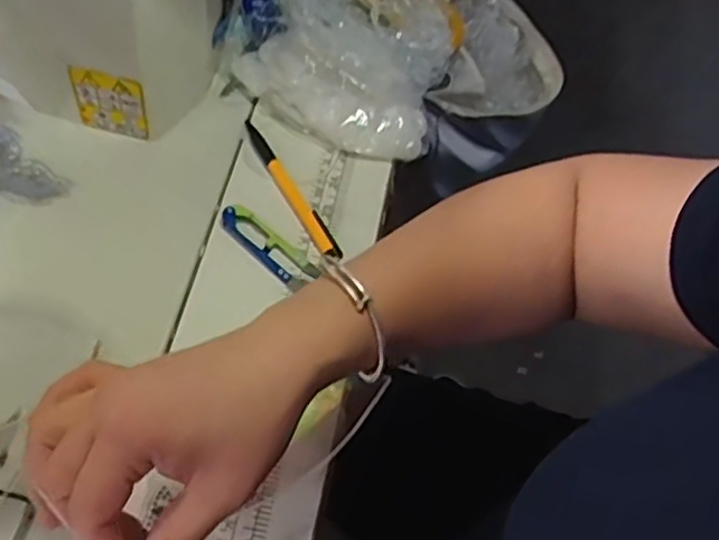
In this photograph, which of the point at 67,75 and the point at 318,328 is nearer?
the point at 318,328

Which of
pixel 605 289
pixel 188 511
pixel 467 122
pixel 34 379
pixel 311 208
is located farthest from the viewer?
pixel 467 122

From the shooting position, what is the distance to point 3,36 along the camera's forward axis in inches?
18.37

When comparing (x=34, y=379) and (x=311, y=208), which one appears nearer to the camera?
(x=34, y=379)

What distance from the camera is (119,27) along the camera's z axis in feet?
1.445

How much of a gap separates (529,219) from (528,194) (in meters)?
0.015

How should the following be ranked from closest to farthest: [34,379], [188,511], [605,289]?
[188,511], [605,289], [34,379]

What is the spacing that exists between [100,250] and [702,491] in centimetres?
38.4

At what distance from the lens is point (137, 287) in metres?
0.481

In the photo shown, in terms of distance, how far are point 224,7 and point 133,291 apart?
0.223 m

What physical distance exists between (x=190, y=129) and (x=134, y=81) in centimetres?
6.7

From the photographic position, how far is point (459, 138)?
0.620 m

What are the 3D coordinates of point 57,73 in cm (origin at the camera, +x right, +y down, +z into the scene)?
(-20.2, -13.1, 48.4)

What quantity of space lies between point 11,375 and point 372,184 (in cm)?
26.8

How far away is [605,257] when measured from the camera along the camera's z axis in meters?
0.355

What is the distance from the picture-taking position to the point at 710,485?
0.847 feet

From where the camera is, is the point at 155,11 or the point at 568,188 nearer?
the point at 568,188

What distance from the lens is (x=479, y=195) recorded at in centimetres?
37.5

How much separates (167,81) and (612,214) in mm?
309

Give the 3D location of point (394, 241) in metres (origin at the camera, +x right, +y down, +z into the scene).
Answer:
(0.018, -0.015, 0.371)

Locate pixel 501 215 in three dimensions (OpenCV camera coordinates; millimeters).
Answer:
(71, -27, 361)

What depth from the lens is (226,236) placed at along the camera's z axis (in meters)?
0.494

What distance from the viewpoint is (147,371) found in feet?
0.988
